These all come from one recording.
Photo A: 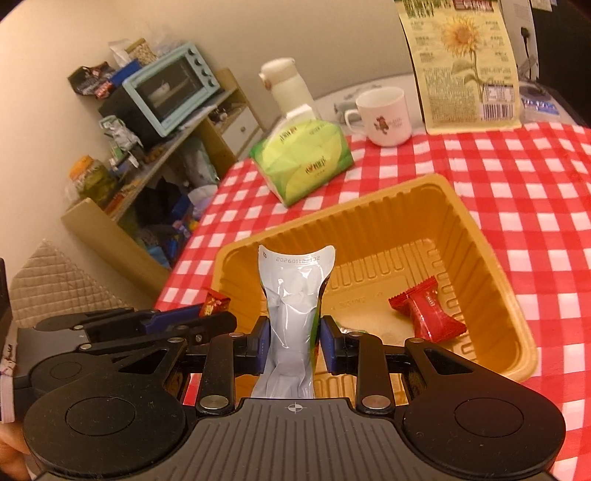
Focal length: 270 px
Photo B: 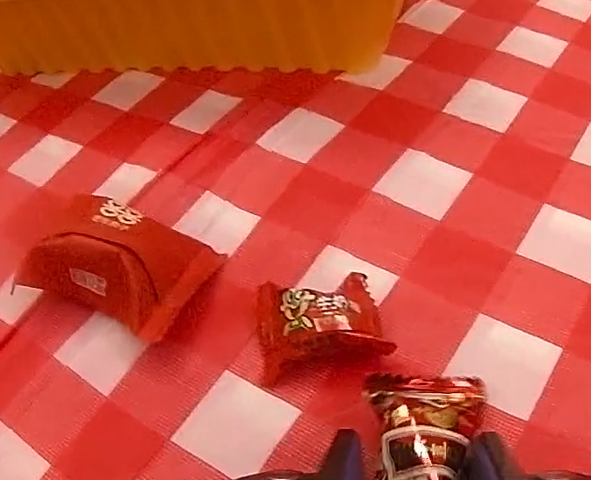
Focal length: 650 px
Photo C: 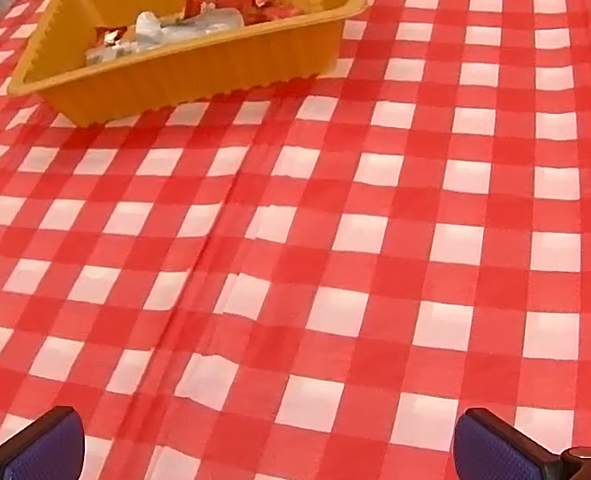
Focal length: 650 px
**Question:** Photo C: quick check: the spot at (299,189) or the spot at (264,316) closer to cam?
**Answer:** spot at (264,316)

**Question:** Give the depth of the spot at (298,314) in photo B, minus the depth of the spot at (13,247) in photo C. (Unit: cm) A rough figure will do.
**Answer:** -25

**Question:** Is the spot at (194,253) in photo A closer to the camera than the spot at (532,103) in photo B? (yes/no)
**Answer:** no

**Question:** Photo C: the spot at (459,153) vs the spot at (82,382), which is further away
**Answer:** spot at (459,153)

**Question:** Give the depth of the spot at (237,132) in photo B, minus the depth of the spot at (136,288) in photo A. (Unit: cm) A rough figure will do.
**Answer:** -83

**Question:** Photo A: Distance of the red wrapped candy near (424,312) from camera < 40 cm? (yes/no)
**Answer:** yes

